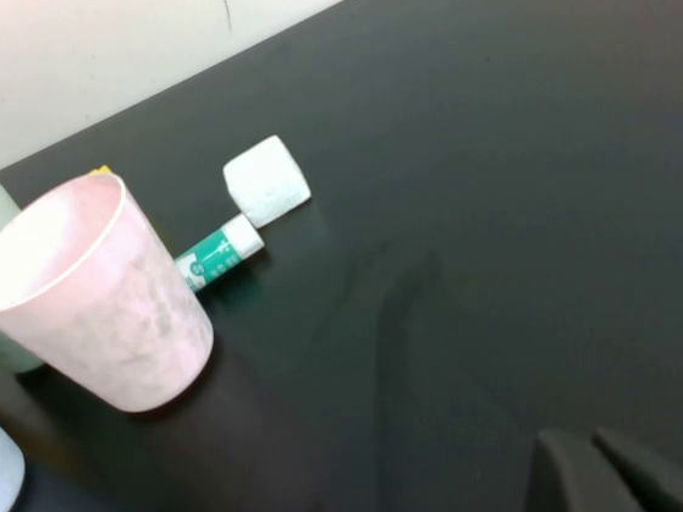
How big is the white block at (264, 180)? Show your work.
True size ≈ 3.4 cm
Edge pixels: (247, 152), (284, 213)
Size in pixels = √((284 - 247)² + (213 - 152)²) = 71 px
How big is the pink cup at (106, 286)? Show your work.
True size ≈ 9.6 cm
Edge pixels: (11, 221), (208, 355)
Size in pixels = √((208 - 11)² + (355 - 221)²) = 238 px
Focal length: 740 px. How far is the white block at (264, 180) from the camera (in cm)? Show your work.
Distance from the camera = focal length × true size / size in pixels = 740 × 3.4 / 71 = 35.4 cm
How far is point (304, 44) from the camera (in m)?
0.460
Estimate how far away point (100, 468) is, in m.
0.284
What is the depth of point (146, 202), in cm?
42.3
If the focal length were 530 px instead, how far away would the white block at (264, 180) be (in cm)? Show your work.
Distance from the camera = focal length × true size / size in pixels = 530 × 3.4 / 71 = 25.4 cm
